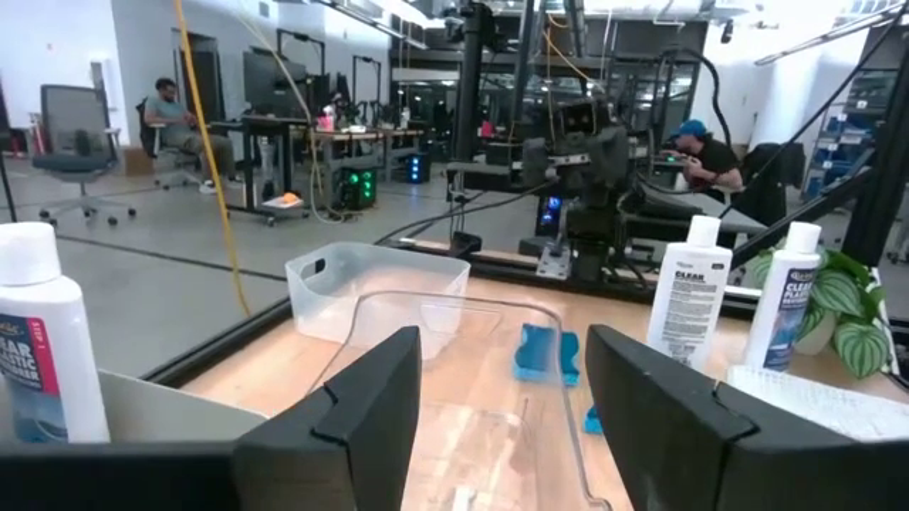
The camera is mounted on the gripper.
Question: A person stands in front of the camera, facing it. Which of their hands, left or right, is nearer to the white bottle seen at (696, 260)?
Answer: left

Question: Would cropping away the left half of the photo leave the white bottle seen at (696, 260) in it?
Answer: yes

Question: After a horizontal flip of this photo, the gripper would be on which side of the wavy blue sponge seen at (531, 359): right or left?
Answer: right

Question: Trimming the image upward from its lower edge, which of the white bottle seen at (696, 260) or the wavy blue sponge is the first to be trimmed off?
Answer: the wavy blue sponge

